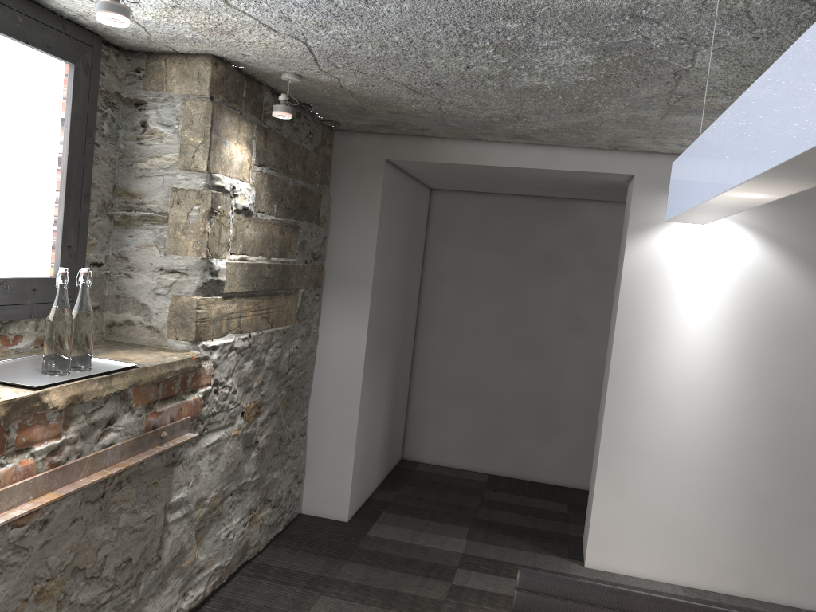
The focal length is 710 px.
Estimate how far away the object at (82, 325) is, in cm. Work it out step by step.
Opposite edges: (84, 267), (82, 370)
Real span ≈ 30.2 cm
Span in pixels = √((84 − 82)² + (370 − 267)²) = 103 px
Distance from the camera = focal length × real span ÷ span in pixels = 710 × 30.2 ÷ 103 = 208.2 cm
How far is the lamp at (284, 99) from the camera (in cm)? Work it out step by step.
Opposite edges: (292, 72), (280, 119)
Real span ≈ 18.4 cm
Span in pixels = √((292 − 280)² + (119 − 72)²) = 49 px
Distance from the camera = focal length × real span ÷ span in pixels = 710 × 18.4 ÷ 49 = 266.6 cm
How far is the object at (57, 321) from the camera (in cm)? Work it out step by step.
Opposite edges: (62, 266), (55, 375)
Real span ≈ 30.4 cm
Span in pixels = √((62 − 55)² + (375 − 266)²) = 109 px
Distance from the camera = focal length × real span ÷ span in pixels = 710 × 30.4 ÷ 109 = 198.0 cm
